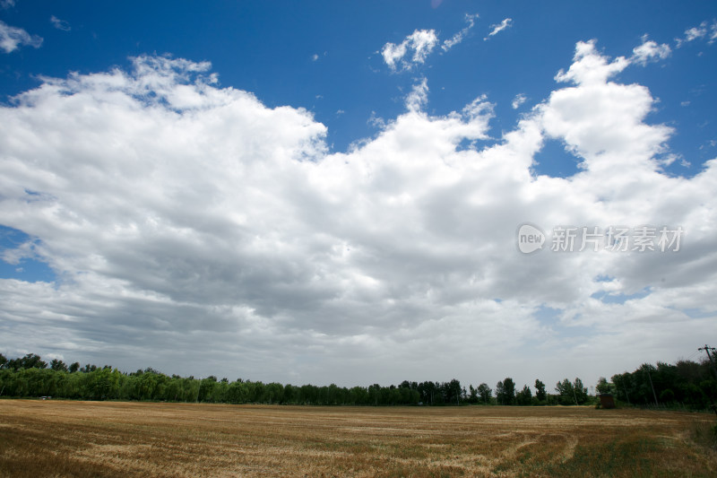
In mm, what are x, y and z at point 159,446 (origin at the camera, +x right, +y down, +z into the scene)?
(-13676, 14198, 23500)

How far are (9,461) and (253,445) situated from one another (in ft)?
44.8

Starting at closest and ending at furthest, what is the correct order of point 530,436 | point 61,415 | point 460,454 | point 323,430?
point 460,454 → point 530,436 → point 323,430 → point 61,415

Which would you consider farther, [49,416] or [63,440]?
[49,416]

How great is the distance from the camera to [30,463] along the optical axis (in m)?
16.5

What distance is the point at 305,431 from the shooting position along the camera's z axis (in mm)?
36000

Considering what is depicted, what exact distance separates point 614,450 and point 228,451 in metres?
25.8

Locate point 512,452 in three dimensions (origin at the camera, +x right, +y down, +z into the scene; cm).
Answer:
(1061, 1473, 2366)

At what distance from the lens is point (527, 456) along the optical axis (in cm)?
2206

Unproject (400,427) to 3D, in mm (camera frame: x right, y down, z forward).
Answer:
(5321, 24030, 43750)

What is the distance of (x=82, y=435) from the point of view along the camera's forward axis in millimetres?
27125

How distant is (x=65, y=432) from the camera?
92.6 feet

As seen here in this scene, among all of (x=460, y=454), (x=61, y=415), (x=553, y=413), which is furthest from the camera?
(x=553, y=413)

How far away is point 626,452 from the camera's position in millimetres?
22203

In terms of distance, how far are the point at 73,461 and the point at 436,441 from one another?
24.9 meters

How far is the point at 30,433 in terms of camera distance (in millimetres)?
26484

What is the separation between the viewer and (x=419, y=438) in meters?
31.1

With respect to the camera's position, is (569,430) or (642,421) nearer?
(569,430)

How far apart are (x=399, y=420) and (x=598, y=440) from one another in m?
36.9

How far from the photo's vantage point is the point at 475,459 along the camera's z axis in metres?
21.1

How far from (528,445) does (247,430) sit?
26367 mm

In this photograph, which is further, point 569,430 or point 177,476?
point 569,430

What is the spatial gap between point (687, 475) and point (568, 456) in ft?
22.1
